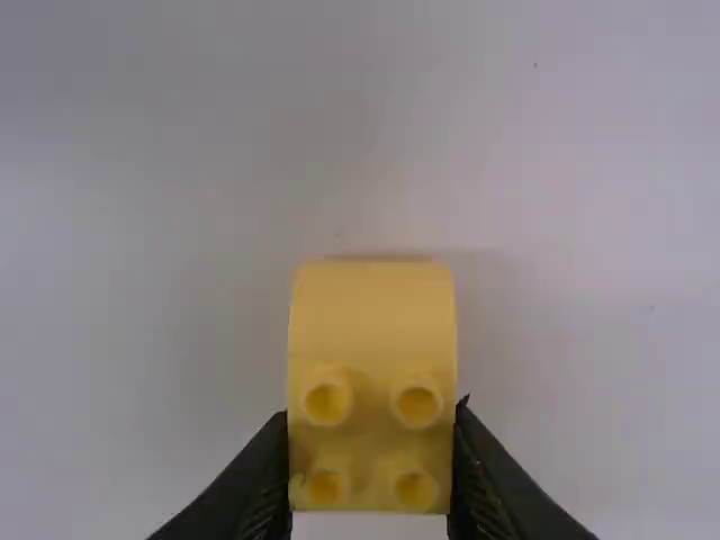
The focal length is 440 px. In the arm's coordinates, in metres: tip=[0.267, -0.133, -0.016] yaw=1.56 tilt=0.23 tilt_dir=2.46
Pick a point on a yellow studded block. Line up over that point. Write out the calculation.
Yellow studded block: pixel (374, 339)
Spot straight below the gripper: (371, 433)
Gap right in the image: about -0.001 m
Gap up in the image: about 0.024 m
Image right, in the arm's axes = (cos(yaw), sin(yaw)) = (cos(1.56), sin(1.56)) = (0.011, 1.000)
Image up, in the arm's axes = (-sin(yaw), cos(yaw)) = (-1.000, 0.011)
Move = gap right * image right + gap up * image up = -0.001 * (0.011, 1.000) + 0.024 * (-1.000, 0.011) = (-0.024, -0.001) m
Target = tip + move = (0.267, -0.133) + (-0.024, -0.001) = (0.243, -0.134) m
Distance to move = sqrt((-0.024)^2 + (-0.001)^2) = 0.024 m
Lined up before the move (within 0.02 m)? 0.024 >= 0.02, so no
